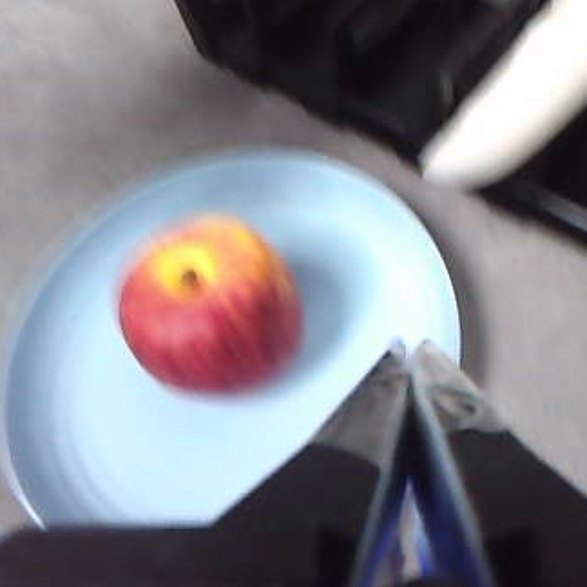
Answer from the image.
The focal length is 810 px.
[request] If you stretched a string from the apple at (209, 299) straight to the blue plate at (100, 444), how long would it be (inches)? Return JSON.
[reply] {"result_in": 3.7}
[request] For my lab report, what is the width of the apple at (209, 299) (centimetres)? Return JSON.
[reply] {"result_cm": 6.8}
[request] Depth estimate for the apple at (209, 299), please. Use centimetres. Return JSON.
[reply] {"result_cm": 31.6}
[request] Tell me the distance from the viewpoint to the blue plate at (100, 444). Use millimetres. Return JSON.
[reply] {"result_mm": 354}
